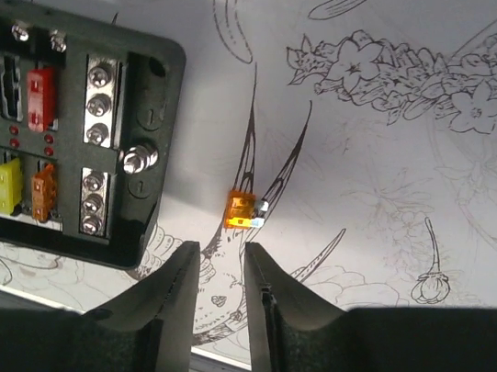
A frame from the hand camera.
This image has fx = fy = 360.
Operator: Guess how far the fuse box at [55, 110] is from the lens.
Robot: Estimated at 0.122 m.
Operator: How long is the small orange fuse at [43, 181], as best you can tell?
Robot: Around 0.020 m, longest side.
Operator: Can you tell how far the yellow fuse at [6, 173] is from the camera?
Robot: 0.126 m, roughly.
